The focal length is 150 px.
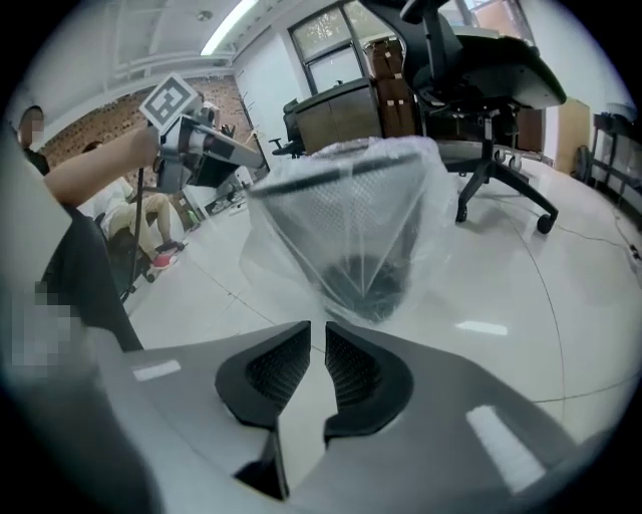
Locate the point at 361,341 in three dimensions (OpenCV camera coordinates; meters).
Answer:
(0.023, 0.050, 0.075)

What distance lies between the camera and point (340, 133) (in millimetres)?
1131

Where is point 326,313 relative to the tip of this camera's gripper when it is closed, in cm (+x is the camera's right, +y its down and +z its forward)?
(2.3, 8.1, 20.4)

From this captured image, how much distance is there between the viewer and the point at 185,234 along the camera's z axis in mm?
1540

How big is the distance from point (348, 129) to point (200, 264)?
4.884 ft

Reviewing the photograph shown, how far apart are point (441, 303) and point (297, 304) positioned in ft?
1.03

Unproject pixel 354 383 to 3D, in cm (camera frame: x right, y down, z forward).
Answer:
(2.0, 7.6, 7.0)

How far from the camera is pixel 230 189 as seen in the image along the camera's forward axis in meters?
1.95

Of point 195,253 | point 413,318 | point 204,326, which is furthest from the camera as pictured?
point 195,253

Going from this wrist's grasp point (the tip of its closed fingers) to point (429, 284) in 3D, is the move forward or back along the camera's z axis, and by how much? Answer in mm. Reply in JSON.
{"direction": "forward", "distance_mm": 173}

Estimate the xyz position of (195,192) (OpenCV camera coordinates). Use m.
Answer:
(-1.688, -0.806, 1.640)

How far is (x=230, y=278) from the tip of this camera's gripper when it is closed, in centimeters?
52.4

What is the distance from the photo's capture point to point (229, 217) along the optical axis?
4.310 feet

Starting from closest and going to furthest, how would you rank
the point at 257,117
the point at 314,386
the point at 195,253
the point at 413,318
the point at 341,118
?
the point at 314,386, the point at 413,318, the point at 195,253, the point at 341,118, the point at 257,117

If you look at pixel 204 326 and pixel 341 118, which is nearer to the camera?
pixel 204 326

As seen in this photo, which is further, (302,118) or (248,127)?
(248,127)

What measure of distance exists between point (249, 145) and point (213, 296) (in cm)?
290.9

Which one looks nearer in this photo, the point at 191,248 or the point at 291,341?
the point at 291,341

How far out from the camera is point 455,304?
0.23 m

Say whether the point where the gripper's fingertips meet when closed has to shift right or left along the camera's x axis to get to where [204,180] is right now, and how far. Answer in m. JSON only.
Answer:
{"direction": "left", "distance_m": 0.184}

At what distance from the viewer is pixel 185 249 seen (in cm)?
104.0

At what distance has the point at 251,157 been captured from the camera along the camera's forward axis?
187 mm

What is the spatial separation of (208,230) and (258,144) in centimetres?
215.2

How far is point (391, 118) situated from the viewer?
89.7 centimetres

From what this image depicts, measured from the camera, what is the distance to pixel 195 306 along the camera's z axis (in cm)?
44.2

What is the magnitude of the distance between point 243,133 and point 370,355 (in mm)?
3406

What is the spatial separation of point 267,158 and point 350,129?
2.11 metres
